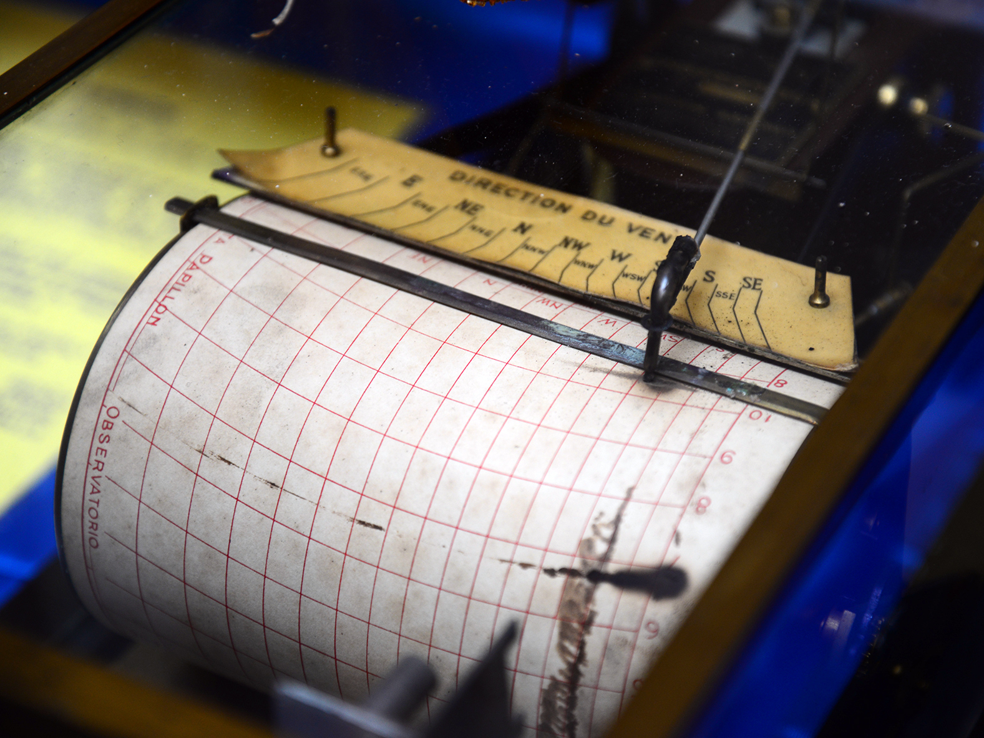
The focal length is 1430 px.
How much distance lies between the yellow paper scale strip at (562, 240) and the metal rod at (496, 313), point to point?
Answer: 3.2 cm
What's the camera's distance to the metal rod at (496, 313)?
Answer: 34.2 cm
